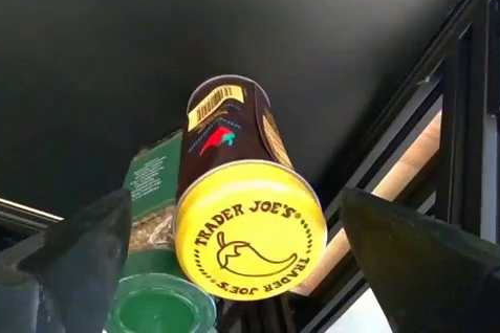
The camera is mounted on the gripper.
distance from fingertips to the green lid @ (164, 307): 5.3 centimeters
the round yellow lid @ (241, 213) z distance from camera: 9.9 centimeters
the round yellow lid @ (241, 213) horizontal offset from tool tip: Left by 0.1 centimeters
